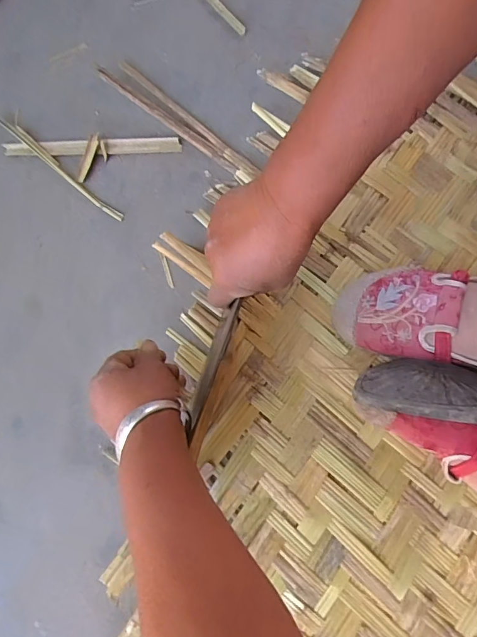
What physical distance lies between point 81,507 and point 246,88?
1.652ft

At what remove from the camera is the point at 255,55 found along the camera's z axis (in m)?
0.539

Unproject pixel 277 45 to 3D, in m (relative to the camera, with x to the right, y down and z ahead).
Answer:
(0.049, -0.343, 0.539)

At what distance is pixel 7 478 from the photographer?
1.403ft

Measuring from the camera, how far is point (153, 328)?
0.462 m

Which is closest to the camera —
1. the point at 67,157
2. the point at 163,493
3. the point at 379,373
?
the point at 163,493

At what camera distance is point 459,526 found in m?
0.400

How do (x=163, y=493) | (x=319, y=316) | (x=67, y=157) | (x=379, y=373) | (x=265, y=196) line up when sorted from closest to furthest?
(x=163, y=493) → (x=265, y=196) → (x=379, y=373) → (x=319, y=316) → (x=67, y=157)

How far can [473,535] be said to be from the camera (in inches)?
15.66

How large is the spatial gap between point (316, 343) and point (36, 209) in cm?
35.1

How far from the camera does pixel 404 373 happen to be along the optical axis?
40.1 cm

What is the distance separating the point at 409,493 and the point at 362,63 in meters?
0.367

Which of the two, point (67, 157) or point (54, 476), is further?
point (67, 157)

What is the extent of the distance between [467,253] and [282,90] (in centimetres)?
28.4

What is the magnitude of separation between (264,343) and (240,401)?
6.5 centimetres

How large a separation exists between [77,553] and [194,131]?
1.535 ft

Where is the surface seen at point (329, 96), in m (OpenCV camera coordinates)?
(0.053, -0.129, 0.249)

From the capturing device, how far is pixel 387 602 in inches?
15.33

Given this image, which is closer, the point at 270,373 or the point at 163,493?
the point at 163,493

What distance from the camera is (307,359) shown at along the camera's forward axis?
1.456 ft

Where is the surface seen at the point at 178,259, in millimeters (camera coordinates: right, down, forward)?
(-62, -61, 444)

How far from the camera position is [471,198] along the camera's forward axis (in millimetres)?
477

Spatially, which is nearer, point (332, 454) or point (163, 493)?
point (163, 493)
